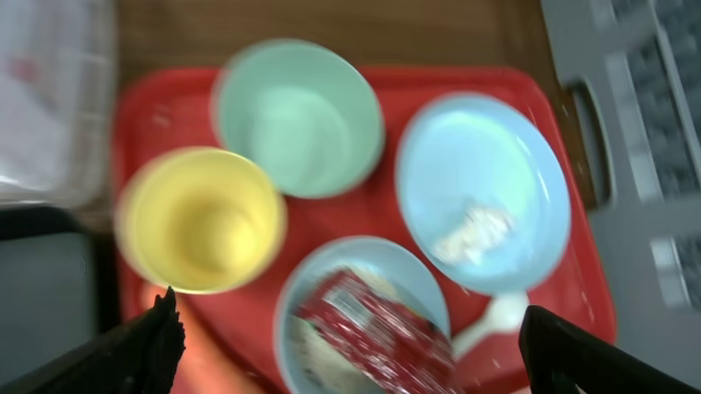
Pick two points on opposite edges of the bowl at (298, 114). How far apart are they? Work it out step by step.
Physical span ≈ 13.0 cm
Edge pixels: (231, 62), (371, 170)
Span in pixels = sqrt((371 - 231)^2 + (170 - 62)^2) = 177 px
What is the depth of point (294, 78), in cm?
29.5
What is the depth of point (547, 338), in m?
0.08
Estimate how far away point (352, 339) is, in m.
0.24
